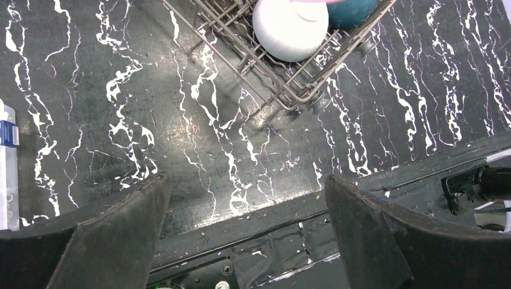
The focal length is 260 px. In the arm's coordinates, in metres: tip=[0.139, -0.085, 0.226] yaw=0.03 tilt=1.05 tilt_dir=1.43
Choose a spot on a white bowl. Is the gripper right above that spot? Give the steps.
White bowl: at (290, 23)
Spot straight below the gripper: (203, 182)
Offset right in the picture: about 0.101 m
Offset up in the picture: about 0.213 m
Picture right, in the arm's axes = (cos(yaw), sin(yaw)) = (cos(0.03), sin(0.03)) = (1.000, 0.030)
Picture up, in the arm's axes = (-sin(yaw), cos(yaw)) = (-0.030, 1.000)
Move = offset right * picture right + offset up * picture up = 0.101 * (1.000, 0.030) + 0.213 * (-0.030, 1.000) = (0.095, 0.216) m
New position = tip + move = (0.139, -0.085) + (0.095, 0.216) = (0.234, 0.131) m
Distance to move = sqrt(0.095^2 + 0.216^2) = 0.236 m
Lined up (within 0.02 m)? 0.236 >= 0.02, so no
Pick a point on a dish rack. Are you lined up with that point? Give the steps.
Dish rack: at (297, 78)
Spot straight below the gripper: (203, 182)
Offset right in the picture: about 0.145 m
Offset up in the picture: about 0.168 m
Picture right, in the arm's axes = (cos(yaw), sin(yaw)) = (cos(0.03), sin(0.03)) = (1.000, 0.030)
Picture up, in the arm's axes = (-sin(yaw), cos(yaw)) = (-0.030, 1.000)
Move = offset right * picture right + offset up * picture up = 0.145 * (1.000, 0.030) + 0.168 * (-0.030, 1.000) = (0.140, 0.172) m
New position = tip + move = (0.139, -0.085) + (0.140, 0.172) = (0.279, 0.087) m
Distance to move = sqrt(0.140^2 + 0.172^2) = 0.222 m
Lined up (within 0.02 m)? 0.222 >= 0.02, so no
